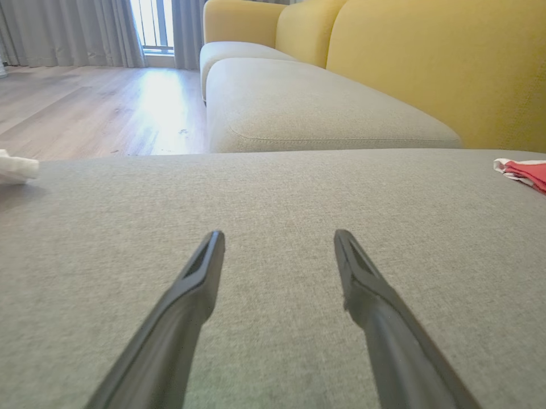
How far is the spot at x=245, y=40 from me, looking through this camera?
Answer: ~244.3 cm
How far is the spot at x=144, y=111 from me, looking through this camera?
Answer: ~174.8 cm
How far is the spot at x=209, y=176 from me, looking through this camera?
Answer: ~26.7 cm
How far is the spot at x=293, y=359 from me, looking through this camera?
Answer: ~12.1 cm
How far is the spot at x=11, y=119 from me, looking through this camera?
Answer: ~149.2 cm
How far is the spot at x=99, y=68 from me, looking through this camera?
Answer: ~292.5 cm
